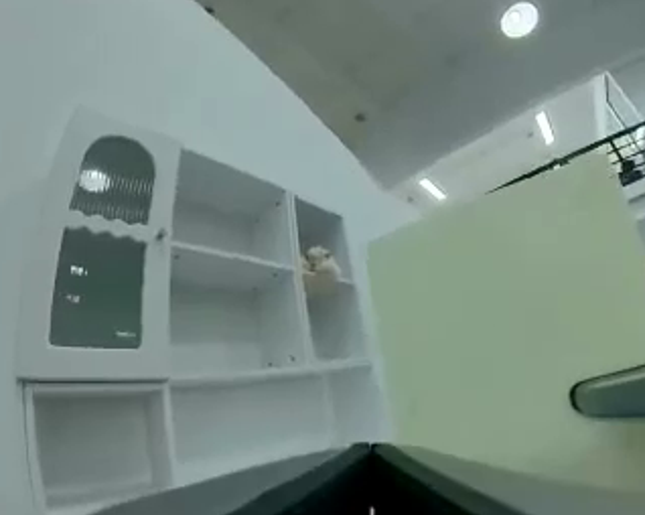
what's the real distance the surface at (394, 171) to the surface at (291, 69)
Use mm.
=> My estimate is 2701 mm.
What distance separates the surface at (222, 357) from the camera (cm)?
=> The camera is 92 cm from the surface at (222, 357).
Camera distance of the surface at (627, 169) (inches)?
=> Looks like 141 in.
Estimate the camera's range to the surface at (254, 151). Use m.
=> It's 1.46 m away.
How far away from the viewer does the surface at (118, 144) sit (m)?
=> I'd estimate 0.71 m.
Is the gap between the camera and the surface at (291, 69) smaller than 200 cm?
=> No.
